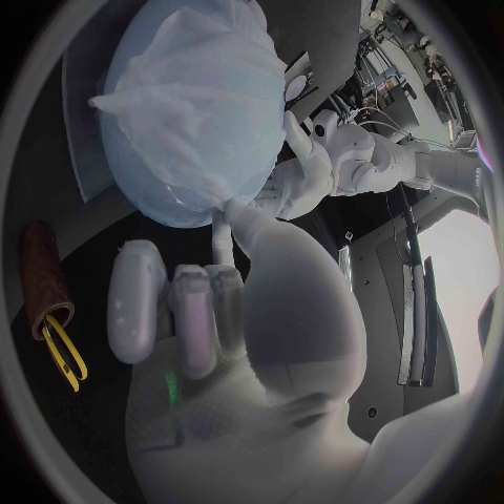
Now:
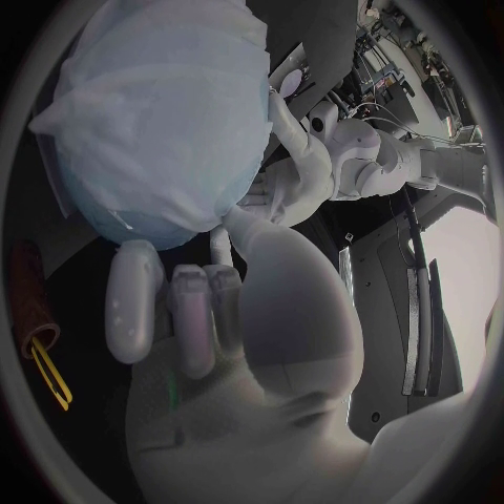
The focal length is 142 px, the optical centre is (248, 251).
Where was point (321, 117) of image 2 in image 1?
[323, 124]
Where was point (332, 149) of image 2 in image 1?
[332, 152]
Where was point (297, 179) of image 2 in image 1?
[302, 176]
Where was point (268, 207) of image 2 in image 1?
[278, 200]
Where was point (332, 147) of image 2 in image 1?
[332, 150]
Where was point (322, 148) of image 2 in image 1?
[324, 152]
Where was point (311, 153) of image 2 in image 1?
[314, 156]
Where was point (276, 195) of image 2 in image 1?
[285, 191]
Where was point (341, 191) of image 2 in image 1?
[340, 187]
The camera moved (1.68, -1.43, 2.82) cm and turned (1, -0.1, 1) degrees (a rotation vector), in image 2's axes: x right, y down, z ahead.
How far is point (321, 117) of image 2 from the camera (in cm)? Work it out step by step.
In image 1: (323, 124)
Lens distortion: too large to triangulate
Depth ≈ 14.1 cm
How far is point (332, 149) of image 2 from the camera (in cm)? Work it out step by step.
In image 1: (332, 152)
Lens distortion: too large to triangulate
Depth ≈ 16.0 cm
